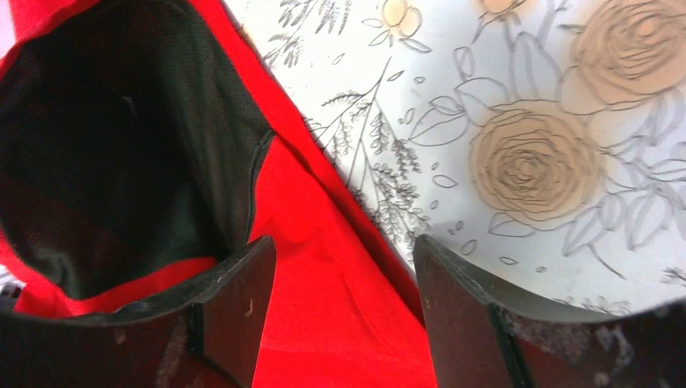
**Which of the point at column 557, row 54 and the point at column 330, row 356 is at the greater distance from the camera?**
The point at column 330, row 356

**What's the camera's distance to the point at column 99, row 361 (inches)?**
1.9 inches

**I'd like the distance from the camera to the point at column 613, row 46. (Unit: inches)**
3.4 inches

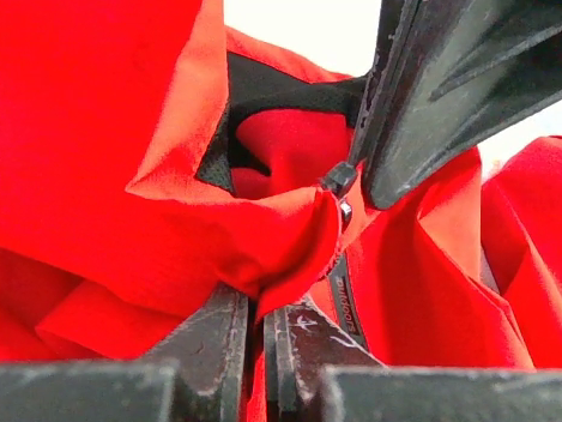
**Which of the point at column 543, row 216 and the point at column 114, row 35 is at the greater distance from the camera?**
The point at column 543, row 216

**What's the camera's distance to the point at column 119, row 331 (inches)?**
5.9 inches

**I'd like the distance from the camera to the point at column 10, row 176. (Unit: inches)**
5.7 inches

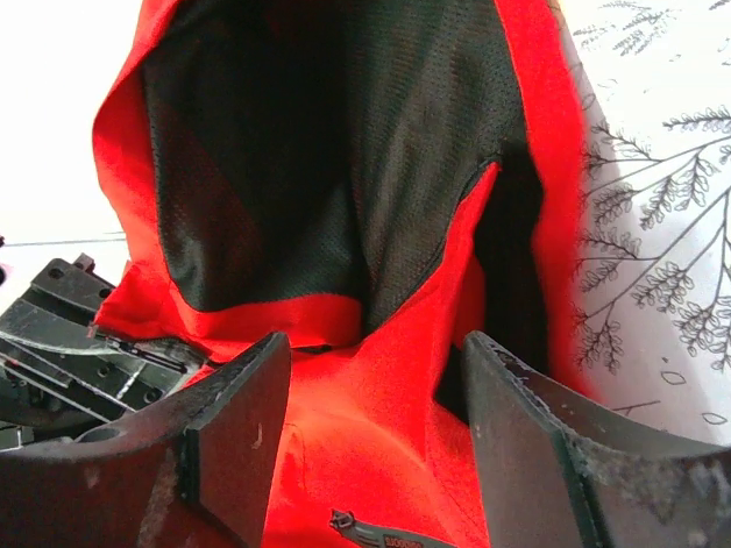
**Which of the point at column 417, row 249 and the point at column 552, row 415 is at the greater distance from the camera?**
The point at column 417, row 249

**What's the camera's distance to the point at column 442, row 71 (inches)?**
8.6 inches

**I'd like the distance from the camera to the point at column 332, row 344. (Unit: inches)**
11.2 inches

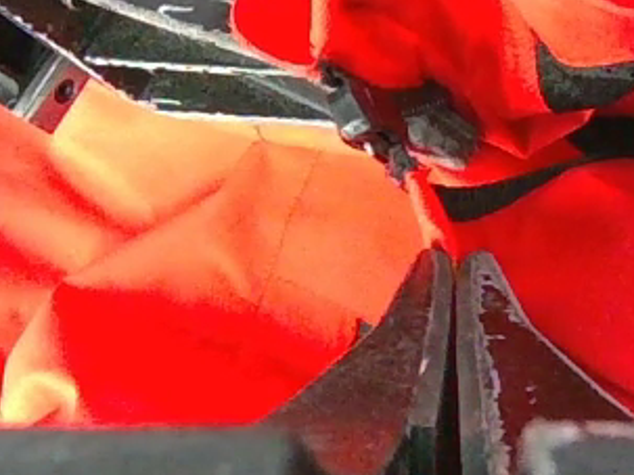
**Which of the point at column 36, row 11 and the point at column 386, row 245 is at the greater distance from the camera?**
The point at column 386, row 245

**What's the camera's distance to the point at column 279, row 298 (inches)?**
11.2 inches

**I'd like the distance from the camera to the point at column 128, row 340. (Unit: inches)**
11.5 inches

